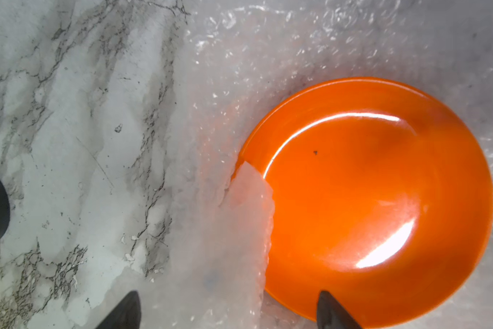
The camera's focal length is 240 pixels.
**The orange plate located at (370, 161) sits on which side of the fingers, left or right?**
In the photo, the orange plate located at (370, 161) is found to the right of the gripper.

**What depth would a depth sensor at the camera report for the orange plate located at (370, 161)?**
The picture puts the orange plate located at (370, 161) at a depth of 14.9cm.

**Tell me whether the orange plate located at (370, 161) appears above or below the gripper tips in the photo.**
In the photo, the orange plate located at (370, 161) is above the gripper tips.

